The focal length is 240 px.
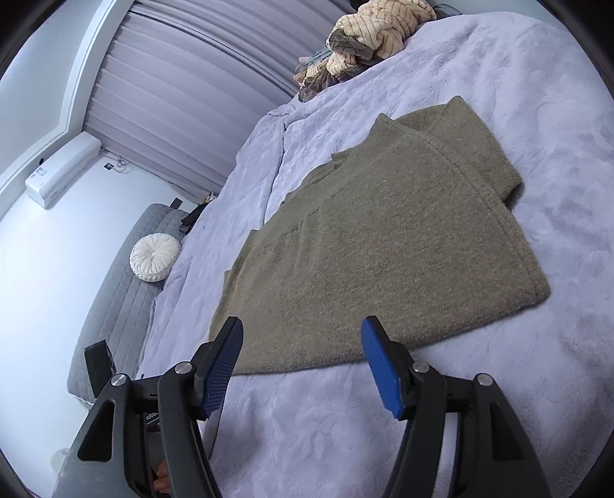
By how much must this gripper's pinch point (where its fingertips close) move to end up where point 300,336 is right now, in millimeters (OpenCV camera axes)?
(-2, 33, 85)

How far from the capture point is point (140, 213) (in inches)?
66.28

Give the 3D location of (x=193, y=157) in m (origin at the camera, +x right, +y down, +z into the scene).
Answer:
(-0.964, -0.946, 1.817)

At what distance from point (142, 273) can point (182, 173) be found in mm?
1210

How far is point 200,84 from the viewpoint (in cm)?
128.9

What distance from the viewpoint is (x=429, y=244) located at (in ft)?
0.489

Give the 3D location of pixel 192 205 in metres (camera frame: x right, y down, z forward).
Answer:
(-1.113, -0.581, 2.190)

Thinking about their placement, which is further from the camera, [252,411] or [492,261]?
[252,411]

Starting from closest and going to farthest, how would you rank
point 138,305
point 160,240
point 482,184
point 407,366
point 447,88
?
point 407,366 < point 482,184 < point 447,88 < point 138,305 < point 160,240

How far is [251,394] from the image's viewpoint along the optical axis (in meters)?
0.237

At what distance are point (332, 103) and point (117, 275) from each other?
1.546 metres

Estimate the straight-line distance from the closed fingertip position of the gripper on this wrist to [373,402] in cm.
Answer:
7.3

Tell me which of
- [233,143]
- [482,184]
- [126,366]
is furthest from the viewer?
[233,143]

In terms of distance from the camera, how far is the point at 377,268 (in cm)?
18.0

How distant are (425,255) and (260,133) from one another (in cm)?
131.5

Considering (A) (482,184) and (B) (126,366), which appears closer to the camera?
(A) (482,184)

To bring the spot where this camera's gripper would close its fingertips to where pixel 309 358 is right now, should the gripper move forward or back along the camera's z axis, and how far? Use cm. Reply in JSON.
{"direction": "forward", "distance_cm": 6.1}

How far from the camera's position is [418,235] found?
16.2 centimetres

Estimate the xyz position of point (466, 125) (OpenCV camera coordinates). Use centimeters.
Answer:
(15.4, -12.7, 15.0)

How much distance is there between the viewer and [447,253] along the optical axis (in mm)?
134

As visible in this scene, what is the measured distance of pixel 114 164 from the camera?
1.637 metres

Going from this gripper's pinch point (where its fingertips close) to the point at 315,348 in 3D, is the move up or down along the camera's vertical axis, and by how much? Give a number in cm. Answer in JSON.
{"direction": "down", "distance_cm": 3.6}

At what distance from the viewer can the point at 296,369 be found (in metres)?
0.201

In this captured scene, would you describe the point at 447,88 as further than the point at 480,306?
Yes

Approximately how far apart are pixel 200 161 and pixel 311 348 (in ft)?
7.051

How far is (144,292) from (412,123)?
1549 mm

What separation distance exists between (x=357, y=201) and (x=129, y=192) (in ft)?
7.397
